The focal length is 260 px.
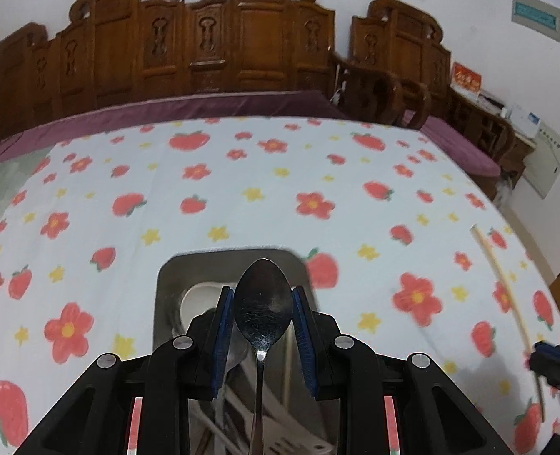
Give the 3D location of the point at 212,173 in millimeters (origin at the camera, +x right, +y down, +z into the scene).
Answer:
(-104, -84, 382)

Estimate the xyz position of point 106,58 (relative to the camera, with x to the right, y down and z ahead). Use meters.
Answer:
(-0.796, -0.806, 0.800)

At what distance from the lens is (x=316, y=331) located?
8.7 cm

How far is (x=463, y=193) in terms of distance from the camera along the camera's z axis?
44.5 cm

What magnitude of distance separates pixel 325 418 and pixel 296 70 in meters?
1.253

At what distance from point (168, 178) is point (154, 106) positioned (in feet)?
2.465

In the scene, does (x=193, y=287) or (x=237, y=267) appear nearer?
(x=193, y=287)

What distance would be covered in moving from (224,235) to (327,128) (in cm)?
38.9

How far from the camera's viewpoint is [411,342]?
22.2 cm

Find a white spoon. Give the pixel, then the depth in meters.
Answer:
(198,299), 0.189 meters

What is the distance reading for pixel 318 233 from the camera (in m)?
0.315

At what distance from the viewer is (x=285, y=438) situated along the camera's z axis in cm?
13.7

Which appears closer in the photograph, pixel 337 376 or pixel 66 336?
pixel 337 376

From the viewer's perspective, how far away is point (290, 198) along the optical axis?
0.358m

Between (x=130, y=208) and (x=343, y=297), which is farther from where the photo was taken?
(x=130, y=208)

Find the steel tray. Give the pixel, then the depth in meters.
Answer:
[169, 280], 0.196 meters

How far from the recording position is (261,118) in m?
0.554

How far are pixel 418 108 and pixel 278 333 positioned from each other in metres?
0.877

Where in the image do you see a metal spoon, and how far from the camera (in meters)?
[263, 313], 0.109 meters

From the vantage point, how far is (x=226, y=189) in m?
0.357
